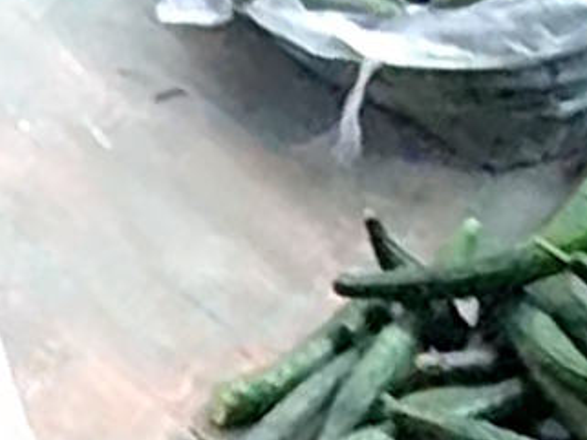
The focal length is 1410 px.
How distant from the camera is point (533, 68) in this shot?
4.514 ft

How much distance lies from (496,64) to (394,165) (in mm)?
141

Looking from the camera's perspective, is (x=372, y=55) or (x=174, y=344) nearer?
(x=174, y=344)

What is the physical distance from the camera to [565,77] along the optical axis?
1391 millimetres

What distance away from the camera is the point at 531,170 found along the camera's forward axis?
4.827 ft

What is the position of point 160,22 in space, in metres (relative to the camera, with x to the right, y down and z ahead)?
(-0.151, -0.224, 1.593)

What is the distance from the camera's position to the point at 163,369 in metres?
1.194

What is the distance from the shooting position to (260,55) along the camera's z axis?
5.073ft

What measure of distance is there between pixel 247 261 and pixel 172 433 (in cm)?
22.4

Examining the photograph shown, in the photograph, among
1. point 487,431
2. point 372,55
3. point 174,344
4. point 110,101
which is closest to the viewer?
point 487,431

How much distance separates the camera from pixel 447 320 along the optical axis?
1.206m

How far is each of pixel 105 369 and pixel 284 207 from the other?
30.5 cm

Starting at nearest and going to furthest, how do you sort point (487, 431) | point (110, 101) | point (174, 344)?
1. point (487, 431)
2. point (174, 344)
3. point (110, 101)

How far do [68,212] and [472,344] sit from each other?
42.7cm

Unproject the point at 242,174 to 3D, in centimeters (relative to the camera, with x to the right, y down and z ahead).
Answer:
(-5.2, -4.7, 144.4)

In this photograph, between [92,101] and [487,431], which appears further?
[92,101]

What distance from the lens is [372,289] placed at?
1.203m

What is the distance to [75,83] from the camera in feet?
5.061

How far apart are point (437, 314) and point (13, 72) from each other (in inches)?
23.44

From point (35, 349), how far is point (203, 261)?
178 mm

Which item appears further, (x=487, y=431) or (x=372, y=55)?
(x=372, y=55)

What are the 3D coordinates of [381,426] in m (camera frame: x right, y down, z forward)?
(0.065, 0.152, 1.047)

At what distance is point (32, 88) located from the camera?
1.523 m
